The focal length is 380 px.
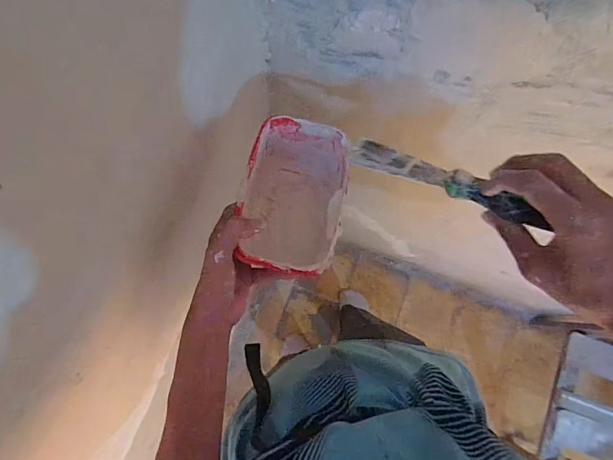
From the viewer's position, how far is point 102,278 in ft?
1.07

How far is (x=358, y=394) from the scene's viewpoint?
0.44 metres

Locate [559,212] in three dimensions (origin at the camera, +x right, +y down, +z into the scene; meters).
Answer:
(0.182, -0.013, 0.286)

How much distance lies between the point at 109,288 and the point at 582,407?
1.43m

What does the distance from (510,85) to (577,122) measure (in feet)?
0.28

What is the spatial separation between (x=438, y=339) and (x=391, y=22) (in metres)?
1.37

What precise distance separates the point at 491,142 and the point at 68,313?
51.1cm

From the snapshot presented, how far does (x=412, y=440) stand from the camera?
0.35m

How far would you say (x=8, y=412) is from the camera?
0.841 ft

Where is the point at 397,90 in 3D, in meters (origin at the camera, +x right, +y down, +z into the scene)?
(0.113, -0.176, 0.479)

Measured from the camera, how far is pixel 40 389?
0.928ft

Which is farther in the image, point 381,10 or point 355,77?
point 355,77

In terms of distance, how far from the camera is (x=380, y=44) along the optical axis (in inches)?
16.01

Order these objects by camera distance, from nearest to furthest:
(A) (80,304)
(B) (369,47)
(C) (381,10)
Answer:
(A) (80,304), (C) (381,10), (B) (369,47)

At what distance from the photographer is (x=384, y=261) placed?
1507mm

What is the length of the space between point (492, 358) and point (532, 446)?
0.29 m

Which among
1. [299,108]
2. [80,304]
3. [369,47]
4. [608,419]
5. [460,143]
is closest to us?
[80,304]

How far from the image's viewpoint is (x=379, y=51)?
0.42 metres

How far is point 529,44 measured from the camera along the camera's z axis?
34.7 centimetres

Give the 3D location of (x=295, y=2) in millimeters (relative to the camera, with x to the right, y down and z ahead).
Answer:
(-12, -238, 389)

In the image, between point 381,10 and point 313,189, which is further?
point 313,189

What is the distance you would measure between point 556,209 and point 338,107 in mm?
352
